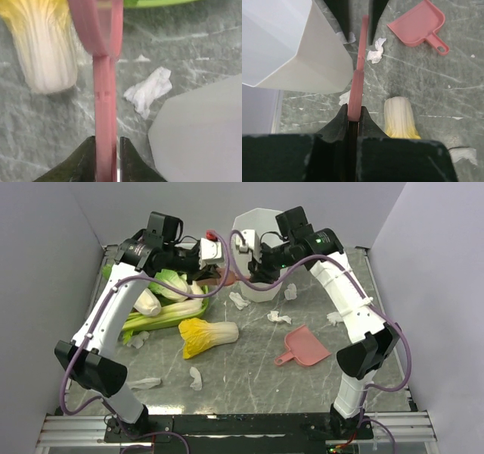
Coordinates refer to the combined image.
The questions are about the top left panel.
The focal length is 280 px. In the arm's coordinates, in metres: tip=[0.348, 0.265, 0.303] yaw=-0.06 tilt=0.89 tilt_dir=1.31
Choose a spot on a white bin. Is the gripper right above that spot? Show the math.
White bin: at (240, 140)
Where the gripper would land: (107, 144)
Error right in the image ≈ 0.100 m
Error up in the image ≈ -0.004 m
Image right, in the arm's axes = (cos(yaw), sin(yaw)) = (cos(-0.06), sin(-0.06)) = (0.998, -0.060)
Image up, in the arm's axes = (-sin(yaw), cos(yaw)) = (0.060, 0.998)
Move = error right × image right + error up × image up = 0.100 × (0.998, -0.060) + (-0.004) × (0.060, 0.998) = (0.100, -0.010) m
Goal = tip + move = (0.348, 0.265) + (0.100, -0.010) = (0.448, 0.255) m
Length of the move = √(0.100² + (-0.010)²) = 0.100 m
Lined up (within 0.02 m)? 0.100 ≥ 0.02, so no
